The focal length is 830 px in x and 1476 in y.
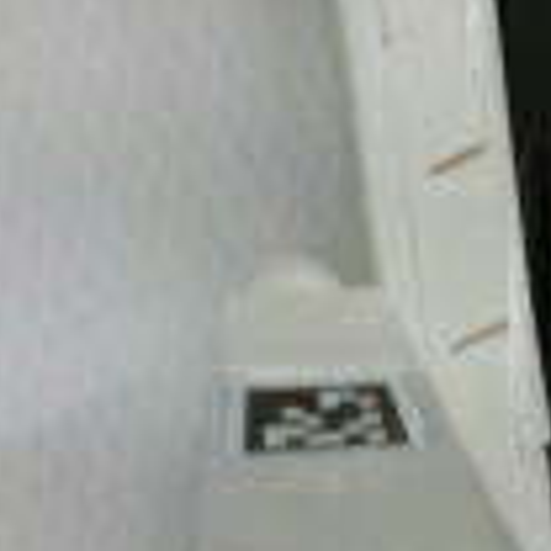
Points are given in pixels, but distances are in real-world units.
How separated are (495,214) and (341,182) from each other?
0.122 feet

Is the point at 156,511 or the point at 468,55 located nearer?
the point at 468,55

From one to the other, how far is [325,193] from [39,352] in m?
0.067

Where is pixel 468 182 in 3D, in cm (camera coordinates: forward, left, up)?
(16.4, -3.8, 1.0)

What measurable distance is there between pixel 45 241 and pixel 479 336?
0.094 m

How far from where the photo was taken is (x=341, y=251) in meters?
0.188

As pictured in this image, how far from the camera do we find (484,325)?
165 millimetres

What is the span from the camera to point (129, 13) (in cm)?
18.4

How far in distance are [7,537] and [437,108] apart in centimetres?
10.9

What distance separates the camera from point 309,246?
0.618 ft

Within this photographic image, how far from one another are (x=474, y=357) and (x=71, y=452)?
0.090 metres

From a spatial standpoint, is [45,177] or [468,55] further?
[45,177]

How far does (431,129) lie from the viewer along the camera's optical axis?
0.163 metres

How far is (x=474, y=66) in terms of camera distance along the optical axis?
16.2cm

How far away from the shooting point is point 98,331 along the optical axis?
18.8 centimetres

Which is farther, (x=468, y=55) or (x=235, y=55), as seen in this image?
(x=235, y=55)

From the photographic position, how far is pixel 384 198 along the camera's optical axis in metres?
0.163

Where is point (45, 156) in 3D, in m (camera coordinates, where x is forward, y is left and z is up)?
(0.185, 0.050, 0.014)

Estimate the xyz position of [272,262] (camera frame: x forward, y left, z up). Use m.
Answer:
(0.188, 0.001, 0.002)

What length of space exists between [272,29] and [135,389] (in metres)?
0.055

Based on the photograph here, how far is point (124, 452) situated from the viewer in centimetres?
19.0
